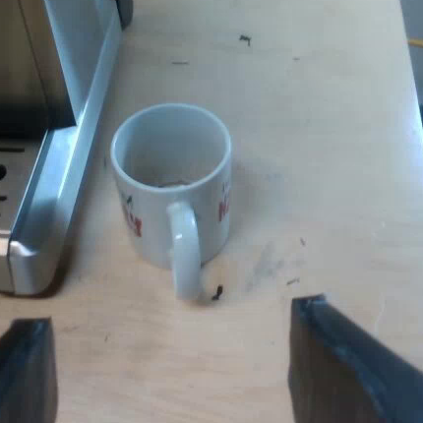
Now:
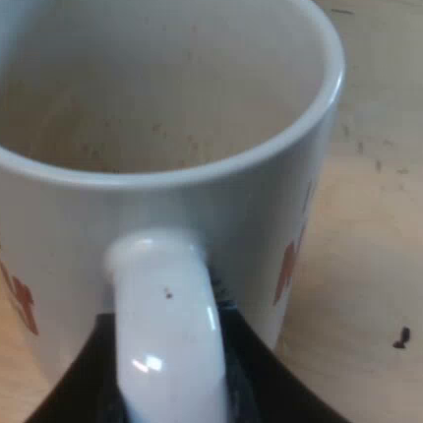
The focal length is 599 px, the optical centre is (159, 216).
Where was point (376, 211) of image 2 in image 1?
hidden
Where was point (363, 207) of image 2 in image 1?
hidden
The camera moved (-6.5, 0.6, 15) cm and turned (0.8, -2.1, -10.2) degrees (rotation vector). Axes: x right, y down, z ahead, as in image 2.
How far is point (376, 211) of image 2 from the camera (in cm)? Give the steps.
Same point in image 1: hidden, so can't triangulate
Depth by eye ≈ 34.2 cm
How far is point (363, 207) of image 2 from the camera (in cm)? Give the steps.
Same point in image 1: hidden, so can't triangulate
Depth by eye ≈ 34.4 cm
